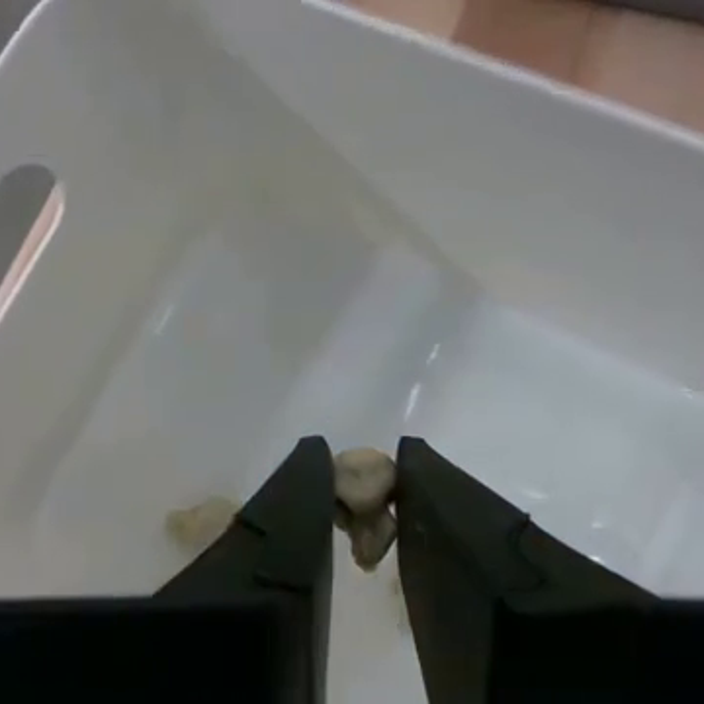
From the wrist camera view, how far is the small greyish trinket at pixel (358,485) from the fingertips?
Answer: 1.3 centimeters
